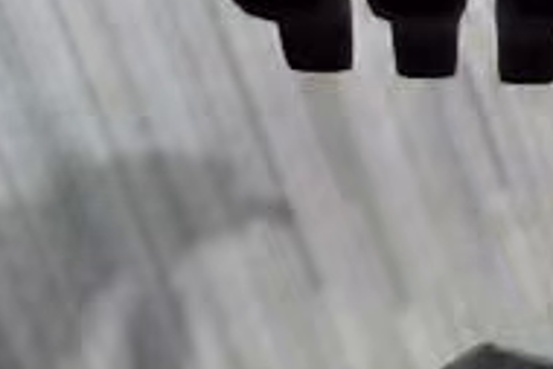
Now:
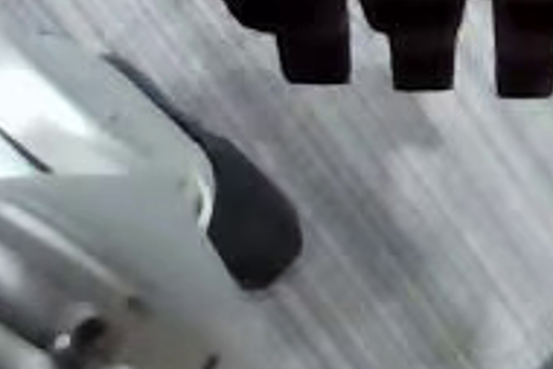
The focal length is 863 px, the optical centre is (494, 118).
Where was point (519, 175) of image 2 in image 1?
[203, 368]
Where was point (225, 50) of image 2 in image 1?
out of view
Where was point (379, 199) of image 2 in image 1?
out of view
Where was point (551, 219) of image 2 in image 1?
out of view
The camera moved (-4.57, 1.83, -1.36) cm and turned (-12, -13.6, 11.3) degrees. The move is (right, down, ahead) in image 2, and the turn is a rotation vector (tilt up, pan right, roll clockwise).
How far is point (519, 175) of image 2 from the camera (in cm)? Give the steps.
Same point in image 1: (203, 368)
Lens distortion: small
With the camera's turn undone = (203, 368) rotated by (12, 13.6, -11.3) degrees = (457, 203)
Shift in x = 457 - 519 = -62 px
Pixels from centre = 457 - 494 = -37 px
Depth = (focal length * move right - pixels from centre * move ahead) / shift = (863 * (-4.57) - (-37) * (-1.36)) / (-62) = (-3943.91 - 50.32) / (-62) = -3994.23 / (-62) = 64.4 cm
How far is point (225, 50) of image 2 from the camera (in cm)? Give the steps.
Same point in image 1: out of view, so can't triangulate
Estimated depth ~ 57.5 cm
